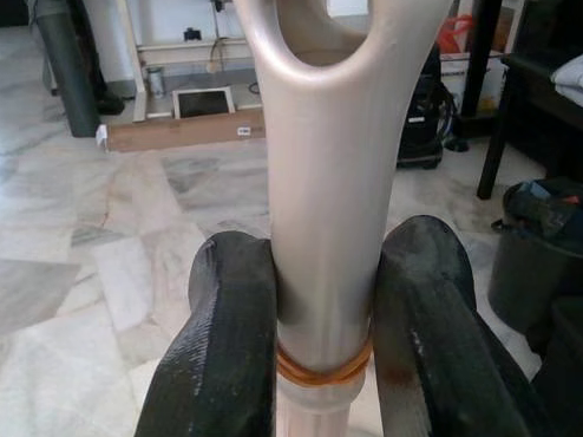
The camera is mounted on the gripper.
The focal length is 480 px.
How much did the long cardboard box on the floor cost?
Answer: Can't tell from the photo.
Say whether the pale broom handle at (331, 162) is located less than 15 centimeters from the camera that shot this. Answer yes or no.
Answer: yes
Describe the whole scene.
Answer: A pale, shiny handle with an orange-brown band around it stands upright between two dark gripper fingers. Behind it is a room with a pale marble-patterned floor, where a long brown cardboard box lies in front of a light-coloured frame. A dark bin filled with things and a black table leg are on the right.
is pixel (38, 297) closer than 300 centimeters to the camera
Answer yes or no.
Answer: yes
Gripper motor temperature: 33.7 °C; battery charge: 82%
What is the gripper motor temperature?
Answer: The gripper motor temperature is 33.7 °C.
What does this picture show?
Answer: Two black gripper fingers hold a glossy, pale plastic handle with an opening near its top, in a room with a marble-patterned floor.
